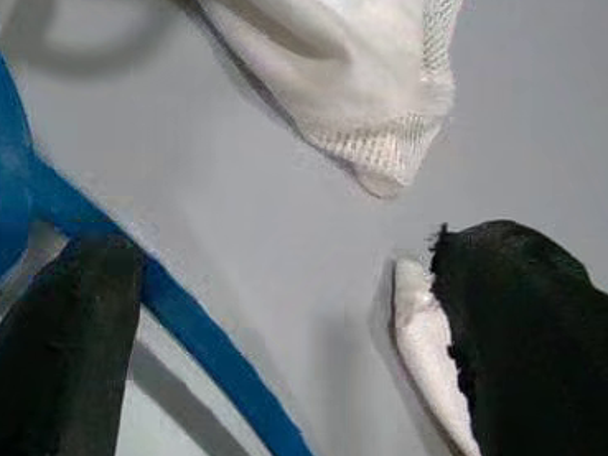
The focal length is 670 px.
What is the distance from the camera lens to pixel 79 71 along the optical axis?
13.5cm

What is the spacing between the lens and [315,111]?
170 millimetres

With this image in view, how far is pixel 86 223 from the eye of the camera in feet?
0.36

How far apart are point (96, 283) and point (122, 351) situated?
0.040ft

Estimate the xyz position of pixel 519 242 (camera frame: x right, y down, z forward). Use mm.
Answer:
(29, 2, 92)

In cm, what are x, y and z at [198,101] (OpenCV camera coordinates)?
(-2.6, -3.1, 15.9)

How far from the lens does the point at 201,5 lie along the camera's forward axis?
0.523 feet

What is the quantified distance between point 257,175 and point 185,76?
0.103ft

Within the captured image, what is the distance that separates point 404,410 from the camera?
19.8cm

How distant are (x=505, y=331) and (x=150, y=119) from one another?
0.09m

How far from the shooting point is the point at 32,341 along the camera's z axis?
2.75 inches

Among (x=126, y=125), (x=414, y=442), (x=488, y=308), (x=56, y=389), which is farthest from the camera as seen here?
(x=414, y=442)

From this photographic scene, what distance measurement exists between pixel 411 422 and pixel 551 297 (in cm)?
12.8

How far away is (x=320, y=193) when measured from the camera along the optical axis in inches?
7.35

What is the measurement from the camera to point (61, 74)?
131 millimetres

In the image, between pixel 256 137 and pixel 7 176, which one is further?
pixel 256 137

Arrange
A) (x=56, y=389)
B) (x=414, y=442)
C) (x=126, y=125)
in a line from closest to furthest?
(x=56, y=389) < (x=126, y=125) < (x=414, y=442)

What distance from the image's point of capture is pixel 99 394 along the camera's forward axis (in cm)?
7.6

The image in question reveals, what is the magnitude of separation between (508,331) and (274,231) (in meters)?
0.10

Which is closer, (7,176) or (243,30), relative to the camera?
(7,176)

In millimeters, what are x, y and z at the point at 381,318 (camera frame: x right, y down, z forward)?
(22, 26, 199)

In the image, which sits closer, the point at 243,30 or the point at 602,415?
the point at 602,415
